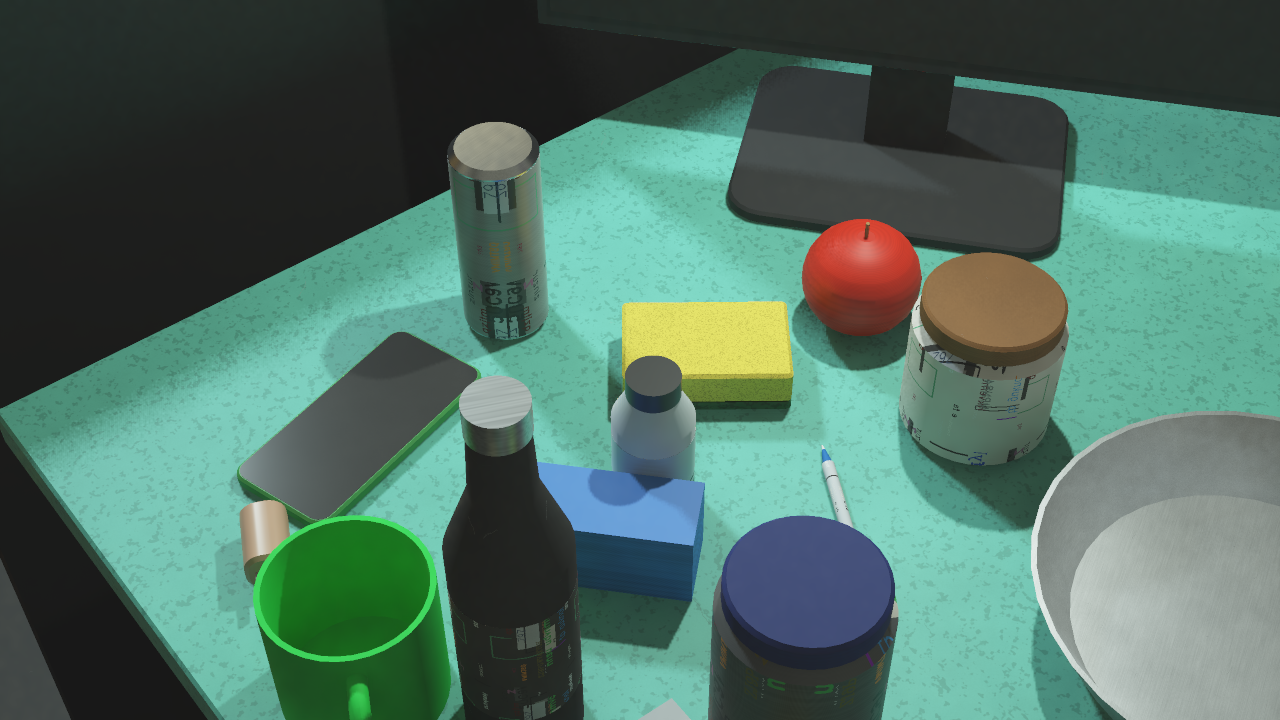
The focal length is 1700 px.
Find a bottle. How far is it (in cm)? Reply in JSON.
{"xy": [654, 422], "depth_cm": 89.3}
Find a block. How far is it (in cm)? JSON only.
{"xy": [631, 529], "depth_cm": 88.5}
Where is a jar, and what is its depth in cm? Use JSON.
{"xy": [984, 358], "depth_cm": 91.6}
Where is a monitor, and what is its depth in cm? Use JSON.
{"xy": [907, 123], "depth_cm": 115.6}
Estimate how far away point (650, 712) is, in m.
0.833
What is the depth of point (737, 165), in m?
1.157
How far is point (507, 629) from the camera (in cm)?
76.1
